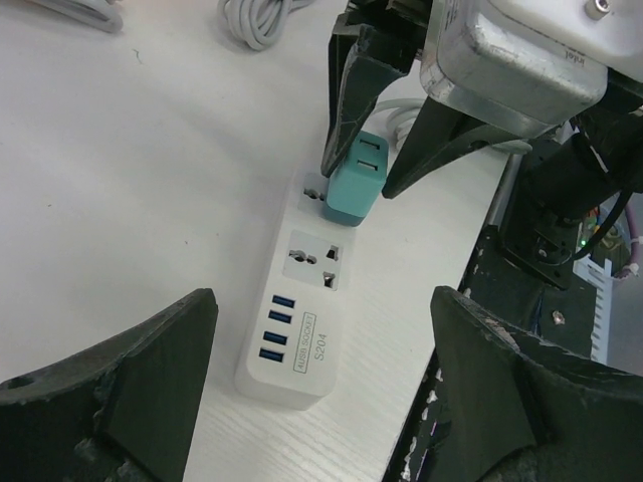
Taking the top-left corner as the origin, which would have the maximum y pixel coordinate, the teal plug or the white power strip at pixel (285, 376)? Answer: The white power strip
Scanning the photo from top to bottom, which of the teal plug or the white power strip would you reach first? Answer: The teal plug
